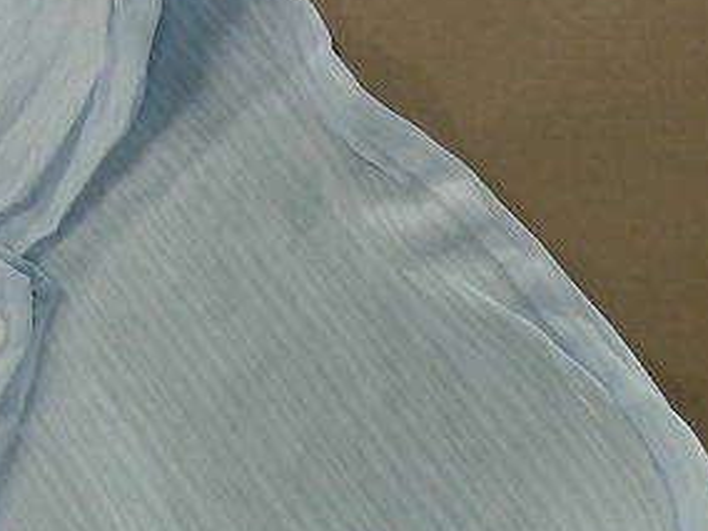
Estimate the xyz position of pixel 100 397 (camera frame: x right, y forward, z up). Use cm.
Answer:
(-8.2, 37.8, -4.3)

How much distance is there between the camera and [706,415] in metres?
0.303

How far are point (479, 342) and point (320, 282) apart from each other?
0.054 m

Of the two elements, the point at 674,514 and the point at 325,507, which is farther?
the point at 325,507

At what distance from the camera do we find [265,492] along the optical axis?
1.155 ft

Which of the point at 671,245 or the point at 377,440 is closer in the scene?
the point at 671,245

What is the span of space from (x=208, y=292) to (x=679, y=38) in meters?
0.161

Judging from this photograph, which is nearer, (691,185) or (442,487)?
(691,185)

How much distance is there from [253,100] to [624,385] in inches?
5.66

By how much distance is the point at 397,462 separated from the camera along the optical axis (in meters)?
0.336

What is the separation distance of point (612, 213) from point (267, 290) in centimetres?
10.8

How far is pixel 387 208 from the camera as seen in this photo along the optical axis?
0.341 m

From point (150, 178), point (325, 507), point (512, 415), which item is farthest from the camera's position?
point (150, 178)

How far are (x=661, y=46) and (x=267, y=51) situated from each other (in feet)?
0.397

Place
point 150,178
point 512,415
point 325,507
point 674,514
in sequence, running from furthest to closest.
point 150,178 → point 325,507 → point 512,415 → point 674,514

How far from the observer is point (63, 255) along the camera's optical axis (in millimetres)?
387

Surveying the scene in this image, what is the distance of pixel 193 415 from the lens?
36.4cm

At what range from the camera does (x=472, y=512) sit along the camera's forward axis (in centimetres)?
32.6

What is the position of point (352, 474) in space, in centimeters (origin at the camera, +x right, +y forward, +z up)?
(0.0, 34.1, -6.2)

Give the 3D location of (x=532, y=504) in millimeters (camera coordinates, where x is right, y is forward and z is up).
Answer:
(49, 319, -66)

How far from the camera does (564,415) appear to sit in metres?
0.317

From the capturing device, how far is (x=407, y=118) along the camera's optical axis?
13.50 inches

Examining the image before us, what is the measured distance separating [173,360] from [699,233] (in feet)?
0.547
